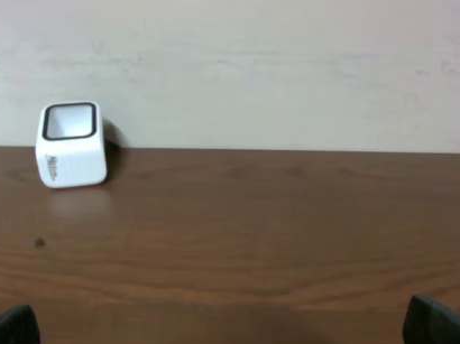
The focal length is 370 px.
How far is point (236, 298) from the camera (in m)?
0.324
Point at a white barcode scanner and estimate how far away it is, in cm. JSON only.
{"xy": [69, 140], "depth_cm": 47.1}
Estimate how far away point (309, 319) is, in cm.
30.2
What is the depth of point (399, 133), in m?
0.562
